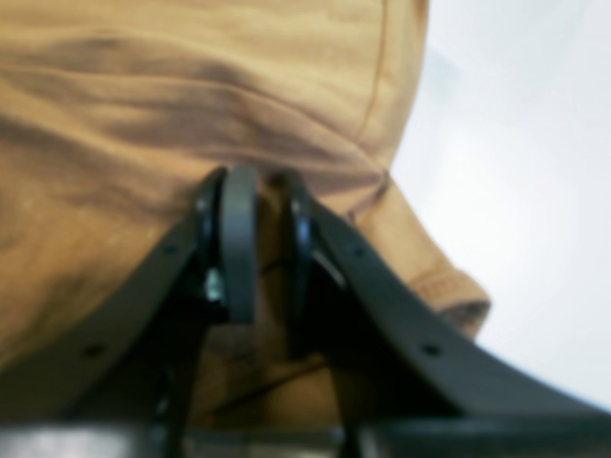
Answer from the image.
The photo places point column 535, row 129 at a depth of 6.8 inches.
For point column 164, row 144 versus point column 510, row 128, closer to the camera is point column 164, row 144.
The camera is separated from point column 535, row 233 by 6.1 inches.
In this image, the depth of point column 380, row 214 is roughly 4.8 inches.
